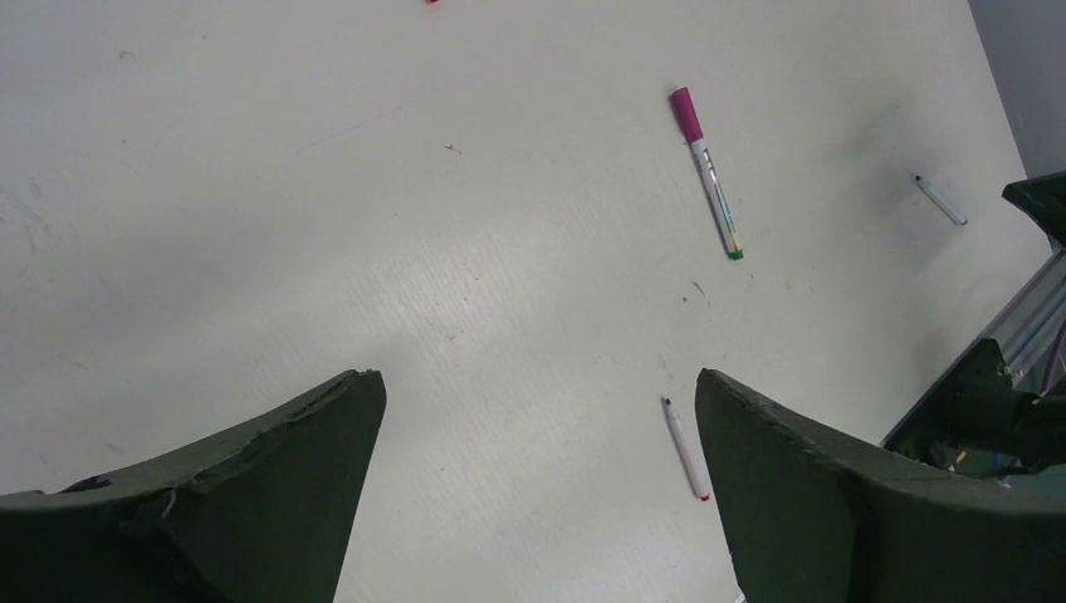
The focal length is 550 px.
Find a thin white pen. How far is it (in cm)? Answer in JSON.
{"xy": [938, 200], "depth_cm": 54.5}
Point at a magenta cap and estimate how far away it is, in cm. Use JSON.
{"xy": [679, 99], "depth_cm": 41.1}
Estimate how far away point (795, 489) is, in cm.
8.9
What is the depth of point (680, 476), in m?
0.414
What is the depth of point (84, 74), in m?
0.272
